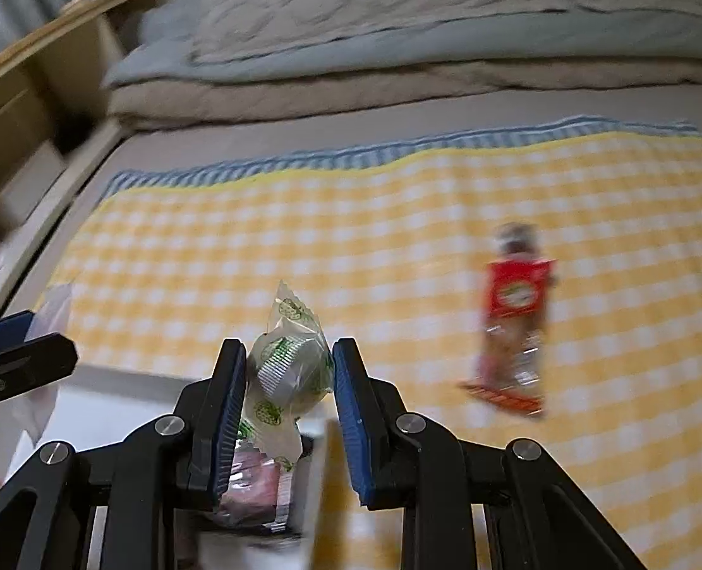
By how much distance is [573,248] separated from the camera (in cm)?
31.7

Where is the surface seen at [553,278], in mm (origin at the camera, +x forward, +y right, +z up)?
(305, 176, 2)

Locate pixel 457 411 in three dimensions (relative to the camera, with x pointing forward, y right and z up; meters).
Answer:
(0.260, 0.077, -0.089)

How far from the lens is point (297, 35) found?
1.815ft

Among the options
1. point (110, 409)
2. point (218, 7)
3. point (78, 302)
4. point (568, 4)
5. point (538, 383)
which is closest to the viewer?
point (538, 383)

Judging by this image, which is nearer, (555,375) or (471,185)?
(555,375)

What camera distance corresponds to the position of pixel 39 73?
59.6 cm

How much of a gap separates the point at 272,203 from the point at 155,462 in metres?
0.39

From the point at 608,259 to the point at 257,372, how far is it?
32.2 centimetres

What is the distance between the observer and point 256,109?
0.59 m

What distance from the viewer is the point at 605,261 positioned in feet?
0.98

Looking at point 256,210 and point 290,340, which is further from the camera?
point 256,210

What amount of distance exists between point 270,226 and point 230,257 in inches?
2.17

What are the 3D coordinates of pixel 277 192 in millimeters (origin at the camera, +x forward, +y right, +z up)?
(438, -85, 108)

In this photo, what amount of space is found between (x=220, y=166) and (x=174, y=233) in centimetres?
14.2

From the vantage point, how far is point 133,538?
45mm

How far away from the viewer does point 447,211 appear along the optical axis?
369 mm

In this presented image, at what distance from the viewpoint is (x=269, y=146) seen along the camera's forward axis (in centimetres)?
54.5

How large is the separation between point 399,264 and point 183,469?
0.982 ft

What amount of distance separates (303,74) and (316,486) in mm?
576

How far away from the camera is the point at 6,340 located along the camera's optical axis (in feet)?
0.47

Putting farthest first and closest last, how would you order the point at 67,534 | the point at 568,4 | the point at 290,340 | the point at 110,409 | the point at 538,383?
the point at 568,4 → the point at 110,409 → the point at 538,383 → the point at 290,340 → the point at 67,534

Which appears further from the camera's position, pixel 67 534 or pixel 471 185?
pixel 471 185
